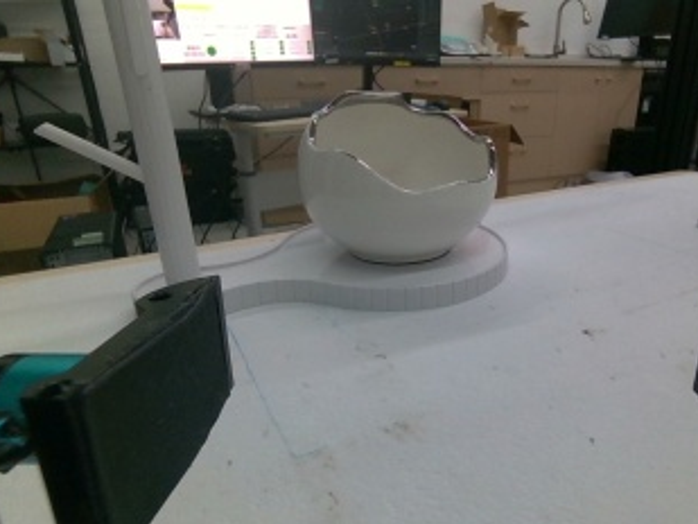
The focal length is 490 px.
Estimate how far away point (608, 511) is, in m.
0.162
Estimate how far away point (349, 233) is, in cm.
30.8
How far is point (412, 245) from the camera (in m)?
0.309
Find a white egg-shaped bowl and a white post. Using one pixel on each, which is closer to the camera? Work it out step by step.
White egg-shaped bowl: pixel (394, 163), depth: about 37.4 cm
White post: pixel (125, 32), depth: about 23.6 cm
Comparison: 23.6 < 37.4
Closer: white post
